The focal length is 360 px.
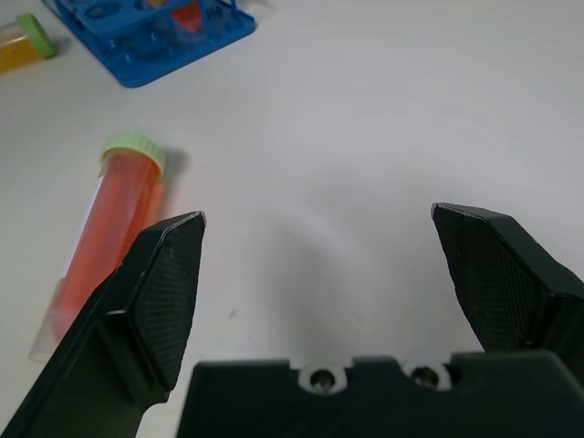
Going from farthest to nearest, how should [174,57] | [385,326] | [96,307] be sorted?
[174,57] > [385,326] > [96,307]

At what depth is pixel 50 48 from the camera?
1.040 ft

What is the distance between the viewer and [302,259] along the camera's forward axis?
172mm

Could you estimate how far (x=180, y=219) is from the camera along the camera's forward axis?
91mm

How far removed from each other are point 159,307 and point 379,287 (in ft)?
0.36

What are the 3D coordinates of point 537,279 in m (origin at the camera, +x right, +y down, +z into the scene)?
(0.043, 0.011, 0.062)

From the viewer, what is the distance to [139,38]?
282 millimetres

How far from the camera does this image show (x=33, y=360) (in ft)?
0.51

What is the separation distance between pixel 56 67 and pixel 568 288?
0.38 meters

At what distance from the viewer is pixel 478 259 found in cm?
7.9

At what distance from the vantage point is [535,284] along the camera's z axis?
6.2 cm

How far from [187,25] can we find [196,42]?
0.046 ft

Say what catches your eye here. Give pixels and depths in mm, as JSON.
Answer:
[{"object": "red tube", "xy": [109, 219], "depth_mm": 177}]

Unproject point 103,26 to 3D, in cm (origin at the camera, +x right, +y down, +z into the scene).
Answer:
(-12.6, -13.2, 24.5)

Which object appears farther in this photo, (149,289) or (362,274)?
(362,274)

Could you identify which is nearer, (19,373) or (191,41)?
(19,373)

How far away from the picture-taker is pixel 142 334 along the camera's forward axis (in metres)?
0.06

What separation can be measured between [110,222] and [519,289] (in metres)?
0.17
